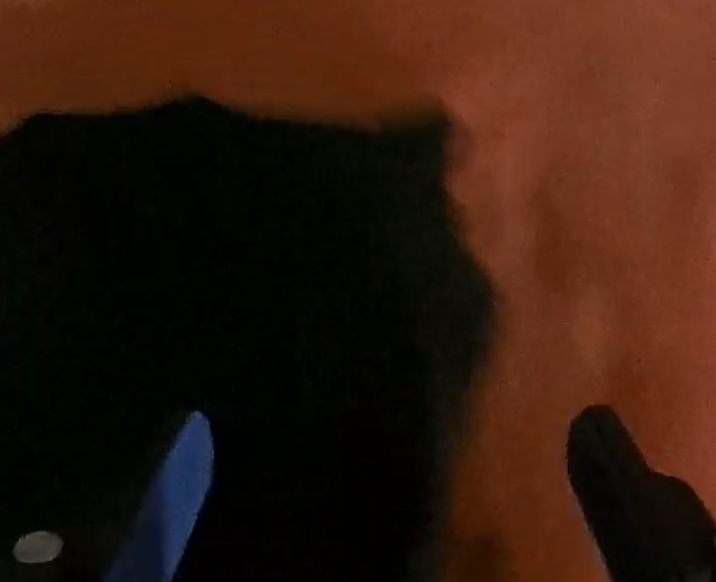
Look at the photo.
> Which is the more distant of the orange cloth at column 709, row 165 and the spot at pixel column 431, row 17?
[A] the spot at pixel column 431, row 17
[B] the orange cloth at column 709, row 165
[A] the spot at pixel column 431, row 17
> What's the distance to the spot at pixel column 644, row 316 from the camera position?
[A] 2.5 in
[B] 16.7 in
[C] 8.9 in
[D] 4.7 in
[C] 8.9 in
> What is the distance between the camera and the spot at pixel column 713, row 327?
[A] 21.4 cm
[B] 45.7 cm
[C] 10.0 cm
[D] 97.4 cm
[A] 21.4 cm
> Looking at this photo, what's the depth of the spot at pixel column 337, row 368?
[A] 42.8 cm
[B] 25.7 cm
[B] 25.7 cm
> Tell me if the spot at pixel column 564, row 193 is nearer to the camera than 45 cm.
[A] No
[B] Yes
[B] Yes
